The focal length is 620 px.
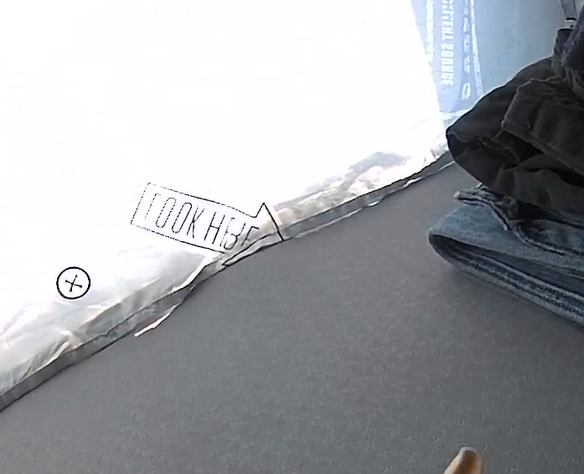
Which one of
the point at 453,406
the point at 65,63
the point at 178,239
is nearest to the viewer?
the point at 453,406

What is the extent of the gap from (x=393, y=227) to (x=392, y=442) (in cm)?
21.8

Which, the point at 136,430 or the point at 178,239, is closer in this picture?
the point at 136,430

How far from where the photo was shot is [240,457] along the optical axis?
1.010ft

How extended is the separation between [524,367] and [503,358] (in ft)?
0.047

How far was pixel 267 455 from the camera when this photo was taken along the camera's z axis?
30.2 centimetres

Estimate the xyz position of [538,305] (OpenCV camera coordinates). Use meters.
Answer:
(0.134, 0.035, 0.321)

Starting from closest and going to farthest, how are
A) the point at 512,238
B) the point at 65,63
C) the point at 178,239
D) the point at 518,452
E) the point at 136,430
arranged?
the point at 518,452 < the point at 512,238 < the point at 136,430 < the point at 65,63 < the point at 178,239

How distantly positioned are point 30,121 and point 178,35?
12.8 cm

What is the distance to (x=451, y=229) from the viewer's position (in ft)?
1.174

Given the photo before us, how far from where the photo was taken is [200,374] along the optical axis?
0.392 meters

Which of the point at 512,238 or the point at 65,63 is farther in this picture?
the point at 65,63

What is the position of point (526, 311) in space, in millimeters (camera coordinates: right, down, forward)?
(127, 39, 322)

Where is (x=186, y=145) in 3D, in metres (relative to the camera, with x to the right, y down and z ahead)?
(-0.086, -0.076, 0.499)

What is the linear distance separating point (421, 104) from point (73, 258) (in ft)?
1.033

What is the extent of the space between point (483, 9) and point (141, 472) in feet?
1.466

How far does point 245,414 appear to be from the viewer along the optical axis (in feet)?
1.106

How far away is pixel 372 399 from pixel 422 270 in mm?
116

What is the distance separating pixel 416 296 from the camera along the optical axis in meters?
0.373

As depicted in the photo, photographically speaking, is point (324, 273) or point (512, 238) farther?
point (324, 273)

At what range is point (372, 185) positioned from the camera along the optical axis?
52.2 cm

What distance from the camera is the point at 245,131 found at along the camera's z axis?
506 mm

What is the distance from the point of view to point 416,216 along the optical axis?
0.470 m
